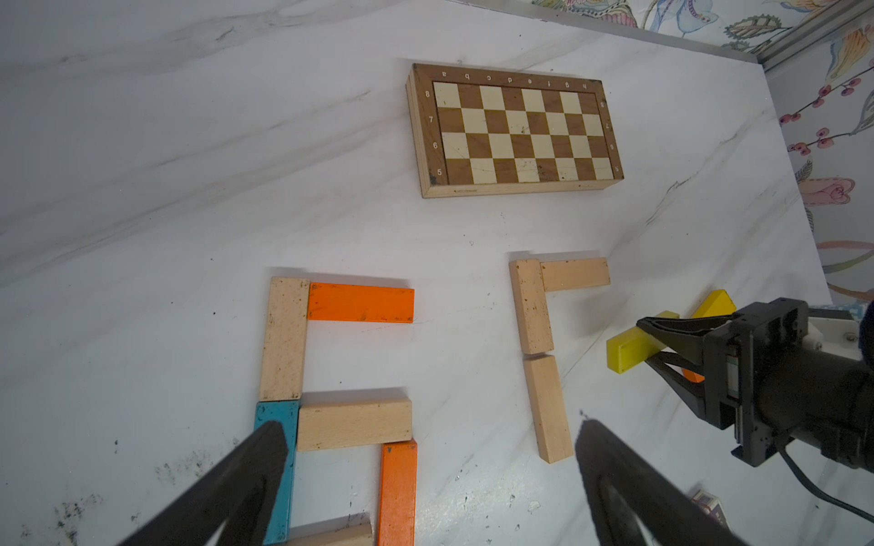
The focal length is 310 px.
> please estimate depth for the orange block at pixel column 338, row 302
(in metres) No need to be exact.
0.26 metres.
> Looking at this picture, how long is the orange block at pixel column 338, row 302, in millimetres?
88 millimetres.
